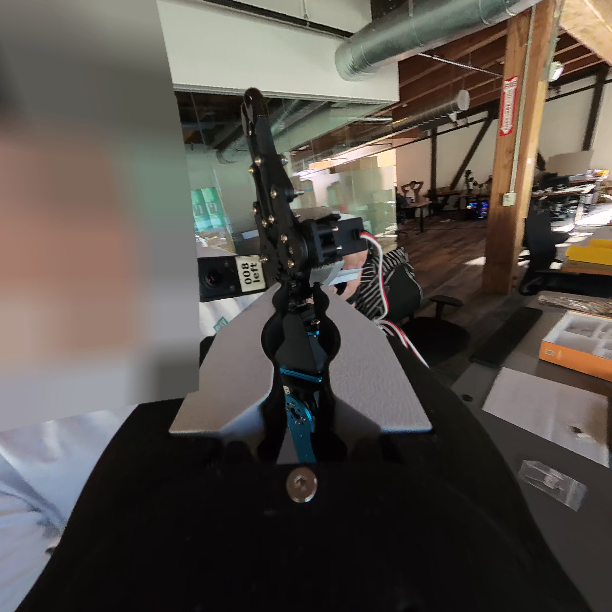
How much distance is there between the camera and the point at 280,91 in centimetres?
240.8

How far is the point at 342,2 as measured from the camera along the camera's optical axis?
259.6 cm

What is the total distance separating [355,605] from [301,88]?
3.311m

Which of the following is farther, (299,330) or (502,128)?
(502,128)

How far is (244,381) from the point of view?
7.7cm

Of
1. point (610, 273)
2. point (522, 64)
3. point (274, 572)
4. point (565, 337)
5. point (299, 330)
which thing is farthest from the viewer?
point (522, 64)

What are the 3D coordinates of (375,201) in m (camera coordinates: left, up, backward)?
(-0.974, 1.473, -3.623)

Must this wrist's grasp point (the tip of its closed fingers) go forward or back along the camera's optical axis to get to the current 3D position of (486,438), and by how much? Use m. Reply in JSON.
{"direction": "back", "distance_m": 0.091}

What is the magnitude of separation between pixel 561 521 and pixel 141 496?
1.559ft

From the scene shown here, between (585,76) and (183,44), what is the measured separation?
283.37 inches

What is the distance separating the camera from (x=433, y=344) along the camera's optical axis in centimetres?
163.6

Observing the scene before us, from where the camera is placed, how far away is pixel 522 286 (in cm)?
225.8

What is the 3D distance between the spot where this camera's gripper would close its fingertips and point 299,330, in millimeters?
28

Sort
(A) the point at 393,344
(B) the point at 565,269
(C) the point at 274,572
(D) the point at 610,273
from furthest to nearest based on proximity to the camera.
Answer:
(B) the point at 565,269
(D) the point at 610,273
(A) the point at 393,344
(C) the point at 274,572

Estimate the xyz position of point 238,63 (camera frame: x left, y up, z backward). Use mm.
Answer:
(563, 2023, -2146)

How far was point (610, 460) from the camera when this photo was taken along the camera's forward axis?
66.1 centimetres

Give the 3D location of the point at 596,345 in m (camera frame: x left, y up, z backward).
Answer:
(-1.081, -0.146, -0.956)

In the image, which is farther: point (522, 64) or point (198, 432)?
point (522, 64)

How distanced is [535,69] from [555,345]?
2776mm

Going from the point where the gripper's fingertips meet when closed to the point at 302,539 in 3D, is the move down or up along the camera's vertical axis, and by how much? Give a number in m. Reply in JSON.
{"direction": "down", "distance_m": 0.053}

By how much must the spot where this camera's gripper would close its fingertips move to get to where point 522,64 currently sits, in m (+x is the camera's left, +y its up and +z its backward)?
(-1.930, 2.140, -2.133)

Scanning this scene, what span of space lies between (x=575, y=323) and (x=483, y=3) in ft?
7.435

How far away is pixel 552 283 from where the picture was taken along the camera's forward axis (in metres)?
2.038

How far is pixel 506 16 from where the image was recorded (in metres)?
1.829

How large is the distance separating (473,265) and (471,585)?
16.105 feet

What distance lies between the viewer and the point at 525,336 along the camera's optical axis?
3.881 ft

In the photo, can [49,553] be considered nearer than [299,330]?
No
